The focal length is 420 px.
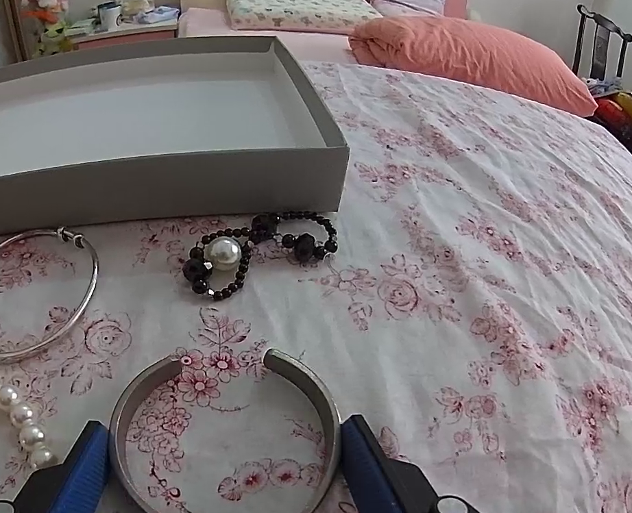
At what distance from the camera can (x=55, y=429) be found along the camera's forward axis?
0.10 m

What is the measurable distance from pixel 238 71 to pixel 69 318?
260 mm

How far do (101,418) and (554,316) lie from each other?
190 millimetres

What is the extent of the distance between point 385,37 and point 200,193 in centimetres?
115.3

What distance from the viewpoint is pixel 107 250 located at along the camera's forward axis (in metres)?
0.16

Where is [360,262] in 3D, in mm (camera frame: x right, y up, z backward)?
(19, -2, -177)

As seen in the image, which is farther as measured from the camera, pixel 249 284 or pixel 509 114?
pixel 509 114

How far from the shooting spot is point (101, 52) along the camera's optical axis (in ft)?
0.95

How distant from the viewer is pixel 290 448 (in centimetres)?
11.5

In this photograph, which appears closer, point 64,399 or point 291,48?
point 64,399

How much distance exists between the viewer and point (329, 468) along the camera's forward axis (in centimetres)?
10.7

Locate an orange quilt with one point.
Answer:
[474,56]

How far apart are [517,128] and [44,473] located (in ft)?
1.30

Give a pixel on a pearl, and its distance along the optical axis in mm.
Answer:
(223,253), 157 mm

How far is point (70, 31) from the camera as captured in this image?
1.45 m

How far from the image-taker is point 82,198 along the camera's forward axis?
0.16 meters

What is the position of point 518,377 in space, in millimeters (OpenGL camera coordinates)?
(80, -42, -146)

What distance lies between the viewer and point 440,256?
0.617 feet

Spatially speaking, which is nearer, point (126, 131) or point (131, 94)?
point (126, 131)
